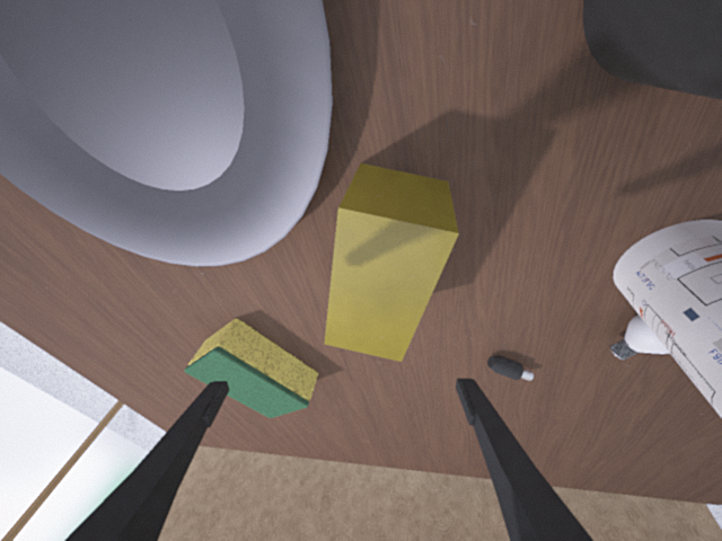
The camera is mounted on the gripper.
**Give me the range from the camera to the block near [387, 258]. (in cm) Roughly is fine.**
13 centimeters

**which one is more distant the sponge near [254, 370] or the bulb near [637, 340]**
the sponge

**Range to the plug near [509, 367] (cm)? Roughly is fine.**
24 centimeters

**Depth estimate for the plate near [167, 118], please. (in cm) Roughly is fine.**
16 centimeters

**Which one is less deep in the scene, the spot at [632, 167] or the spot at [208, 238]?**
the spot at [632, 167]

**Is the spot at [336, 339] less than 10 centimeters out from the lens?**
no

